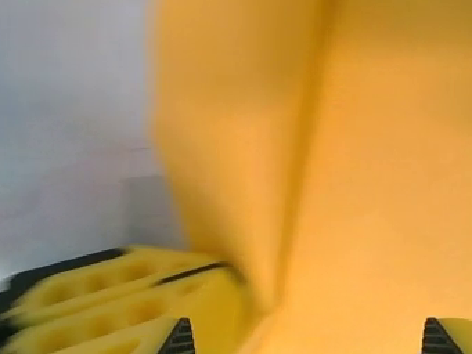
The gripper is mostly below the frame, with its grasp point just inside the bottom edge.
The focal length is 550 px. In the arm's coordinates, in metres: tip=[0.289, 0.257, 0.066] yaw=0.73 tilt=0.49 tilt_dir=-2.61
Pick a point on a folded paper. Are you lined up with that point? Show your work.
Folded paper: pixel (349, 123)
Where the gripper would land: (409, 204)
Error right in the image: about -0.017 m
Error up in the image: about 0.020 m
Image right, in the arm's axes = (cos(yaw), sin(yaw)) = (cos(0.73), sin(0.73)) = (0.745, 0.667)
Image up, in the arm's axes = (-sin(yaw), cos(yaw)) = (-0.667, 0.745)
Move = error right * image right + error up * image up = -0.017 * (0.745, 0.667) + 0.020 * (-0.667, 0.745) = (-0.026, 0.004) m
New position = tip + move = (0.289, 0.257) + (-0.026, 0.004) = (0.263, 0.261) m
Distance to move = sqrt((-0.026)^2 + 0.004^2) = 0.026 m
Lined up (within 0.02 m)? 0.026 >= 0.02, so no
